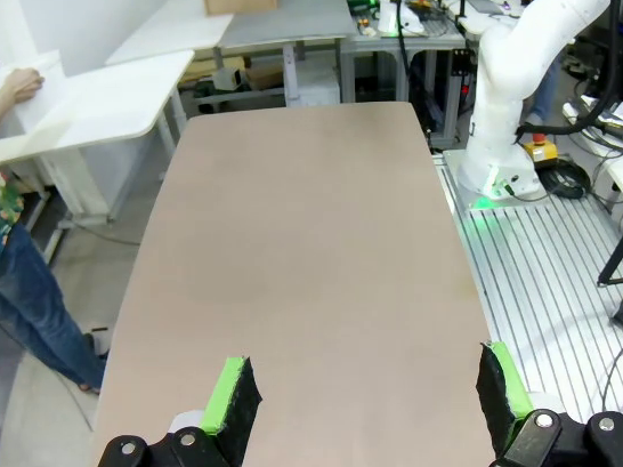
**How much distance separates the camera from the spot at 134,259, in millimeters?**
Roughly 1943 millimeters.

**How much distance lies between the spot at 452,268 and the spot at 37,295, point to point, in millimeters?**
Around 1107 millimeters.

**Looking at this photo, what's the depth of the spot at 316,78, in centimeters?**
The camera is 200.2 centimeters from the spot at 316,78.

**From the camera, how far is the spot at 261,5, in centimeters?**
It's roughly 198.0 centimeters from the lens.

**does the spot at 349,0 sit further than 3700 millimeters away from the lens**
no

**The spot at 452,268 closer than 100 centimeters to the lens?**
yes

